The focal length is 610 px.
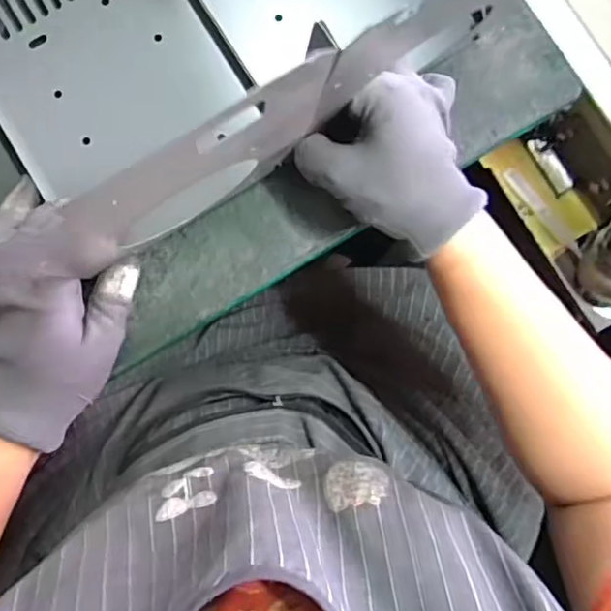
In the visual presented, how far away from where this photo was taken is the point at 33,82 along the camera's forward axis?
373mm

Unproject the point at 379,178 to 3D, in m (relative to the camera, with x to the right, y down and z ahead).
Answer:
(0.038, -0.069, 0.325)

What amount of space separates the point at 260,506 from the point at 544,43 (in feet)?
1.14

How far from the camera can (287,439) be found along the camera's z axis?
0.46 m

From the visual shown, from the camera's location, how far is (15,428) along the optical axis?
33.1cm

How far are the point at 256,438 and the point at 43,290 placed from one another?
197mm

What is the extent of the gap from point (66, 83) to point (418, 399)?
366 mm

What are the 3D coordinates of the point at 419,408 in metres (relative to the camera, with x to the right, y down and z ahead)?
(0.090, 0.079, 0.528)

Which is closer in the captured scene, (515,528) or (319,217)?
(319,217)

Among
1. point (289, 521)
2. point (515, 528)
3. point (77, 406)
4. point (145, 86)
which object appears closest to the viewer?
point (289, 521)

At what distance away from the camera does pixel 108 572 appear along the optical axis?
0.969ft

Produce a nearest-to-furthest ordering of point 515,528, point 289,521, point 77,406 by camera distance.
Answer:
point 289,521 < point 77,406 < point 515,528

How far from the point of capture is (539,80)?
1.347ft

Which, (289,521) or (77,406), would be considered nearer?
(289,521)

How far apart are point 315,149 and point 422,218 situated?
70 millimetres

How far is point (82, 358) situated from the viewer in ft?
1.09

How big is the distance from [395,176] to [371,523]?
0.577 feet

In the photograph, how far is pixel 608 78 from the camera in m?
0.42

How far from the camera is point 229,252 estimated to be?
396 mm

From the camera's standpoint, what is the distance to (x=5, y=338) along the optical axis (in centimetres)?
32.4

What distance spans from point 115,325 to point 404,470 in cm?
24.5

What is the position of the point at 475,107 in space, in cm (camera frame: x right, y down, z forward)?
(11.2, -13.5, 41.1)
